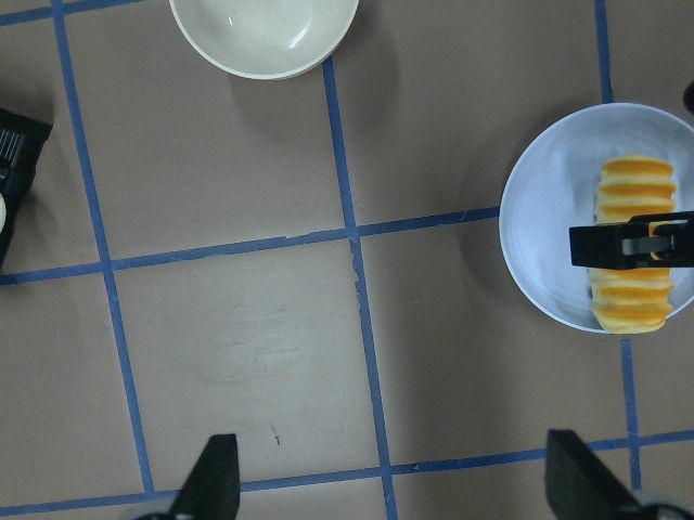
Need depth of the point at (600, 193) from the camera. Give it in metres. The camera is 0.439 metres from the point at (600, 193).
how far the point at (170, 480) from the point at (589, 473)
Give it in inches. Around 19.1 inches, point to point.
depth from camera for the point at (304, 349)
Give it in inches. Approximately 19.1 inches.
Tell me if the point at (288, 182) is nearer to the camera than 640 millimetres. Yes
